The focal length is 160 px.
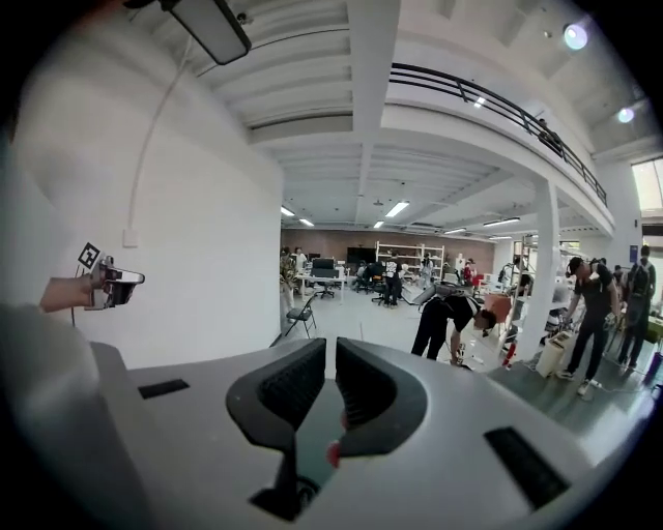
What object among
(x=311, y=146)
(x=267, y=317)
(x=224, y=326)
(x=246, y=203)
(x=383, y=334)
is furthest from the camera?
(x=383, y=334)

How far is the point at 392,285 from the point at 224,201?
166.19 inches

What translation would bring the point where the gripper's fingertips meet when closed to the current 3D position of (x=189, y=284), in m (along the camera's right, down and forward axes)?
(-1.037, 0.105, 0.799)

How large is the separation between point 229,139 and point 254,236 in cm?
108.0

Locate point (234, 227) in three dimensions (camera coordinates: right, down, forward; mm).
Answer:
(-964, -351, 1389)

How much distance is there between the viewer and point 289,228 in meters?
5.27

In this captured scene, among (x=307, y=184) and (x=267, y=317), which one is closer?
(x=267, y=317)

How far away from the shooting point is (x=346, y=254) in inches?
206.74

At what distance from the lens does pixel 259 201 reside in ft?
5.82

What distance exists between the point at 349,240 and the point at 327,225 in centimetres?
90.1

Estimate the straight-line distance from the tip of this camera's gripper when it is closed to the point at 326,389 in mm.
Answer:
1611

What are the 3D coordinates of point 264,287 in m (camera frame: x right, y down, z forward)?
(-0.929, 0.341, 2.052)

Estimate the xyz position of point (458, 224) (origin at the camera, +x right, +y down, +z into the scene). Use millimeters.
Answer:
(3959, -1207, 4050)

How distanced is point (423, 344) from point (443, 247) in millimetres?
4446

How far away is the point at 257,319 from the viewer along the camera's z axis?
1860 millimetres

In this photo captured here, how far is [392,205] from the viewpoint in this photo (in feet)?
12.17

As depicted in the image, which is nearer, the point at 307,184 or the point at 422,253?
the point at 307,184

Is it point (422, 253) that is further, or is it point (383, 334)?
point (422, 253)

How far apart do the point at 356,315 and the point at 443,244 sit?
4.01 meters

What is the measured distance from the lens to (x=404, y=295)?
16.223 ft

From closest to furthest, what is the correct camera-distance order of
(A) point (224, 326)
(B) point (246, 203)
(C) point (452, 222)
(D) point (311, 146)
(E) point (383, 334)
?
(A) point (224, 326) → (B) point (246, 203) → (D) point (311, 146) → (E) point (383, 334) → (C) point (452, 222)

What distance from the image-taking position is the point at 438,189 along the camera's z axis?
8.647 ft

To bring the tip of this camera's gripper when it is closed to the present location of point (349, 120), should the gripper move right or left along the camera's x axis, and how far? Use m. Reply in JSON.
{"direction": "right", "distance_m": 0.176}

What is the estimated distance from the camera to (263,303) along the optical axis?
2026mm

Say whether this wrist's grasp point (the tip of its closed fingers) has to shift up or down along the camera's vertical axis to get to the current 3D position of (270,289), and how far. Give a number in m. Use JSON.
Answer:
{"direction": "down", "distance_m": 0.349}

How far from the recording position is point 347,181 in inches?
110.13

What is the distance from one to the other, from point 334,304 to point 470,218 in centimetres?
481.2
